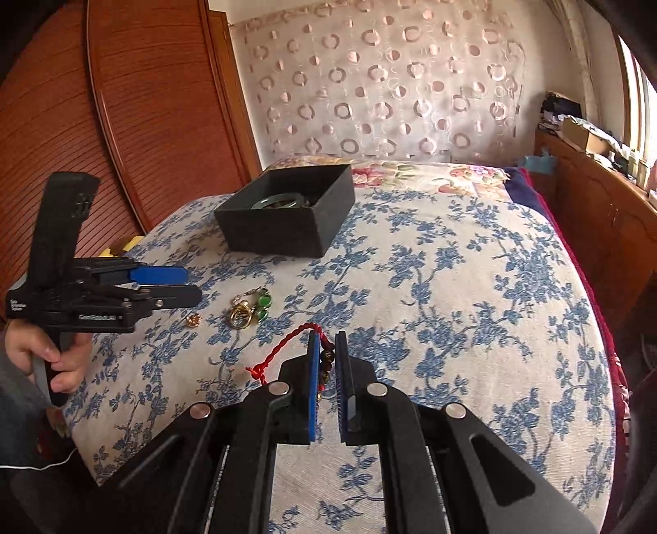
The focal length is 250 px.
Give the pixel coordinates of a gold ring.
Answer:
(240,318)

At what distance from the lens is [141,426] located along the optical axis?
136 millimetres

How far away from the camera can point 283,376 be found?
0.093 metres

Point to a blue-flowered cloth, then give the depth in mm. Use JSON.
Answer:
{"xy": [452, 288], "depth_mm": 197}

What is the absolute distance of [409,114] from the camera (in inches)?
63.36

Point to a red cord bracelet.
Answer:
(288, 343)

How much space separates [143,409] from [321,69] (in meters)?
2.263

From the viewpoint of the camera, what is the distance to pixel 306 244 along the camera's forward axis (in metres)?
0.248

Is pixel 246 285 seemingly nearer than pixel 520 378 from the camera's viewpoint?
No

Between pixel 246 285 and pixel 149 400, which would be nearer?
pixel 149 400

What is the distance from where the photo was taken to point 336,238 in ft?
0.918

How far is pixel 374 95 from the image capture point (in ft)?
5.205

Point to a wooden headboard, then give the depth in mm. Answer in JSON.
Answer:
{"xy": [144, 103], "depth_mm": 644}

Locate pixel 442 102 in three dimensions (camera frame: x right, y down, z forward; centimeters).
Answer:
(87.9, -134.0, 144.1)

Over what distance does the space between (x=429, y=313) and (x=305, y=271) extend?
123 mm

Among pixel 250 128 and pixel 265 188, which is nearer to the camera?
pixel 265 188

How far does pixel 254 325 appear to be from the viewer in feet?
0.667

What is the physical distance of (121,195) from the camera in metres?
0.703

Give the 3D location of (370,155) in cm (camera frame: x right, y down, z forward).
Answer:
(37.0, -104.0, 195.4)

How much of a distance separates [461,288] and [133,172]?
109.7cm

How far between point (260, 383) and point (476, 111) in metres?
2.156
